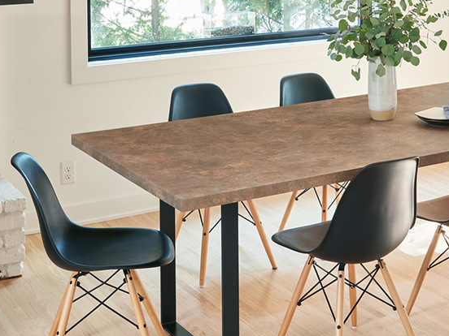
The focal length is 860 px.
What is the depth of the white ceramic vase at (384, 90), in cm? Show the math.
Edges: (378, 59), (378, 121)
Actual span ~ 26.4 cm
Span in pixels = 121 - 59 = 62 px
Distance = focal length * actual span / span in pixels = 860 * 26.4 / 62 = 366.2 cm
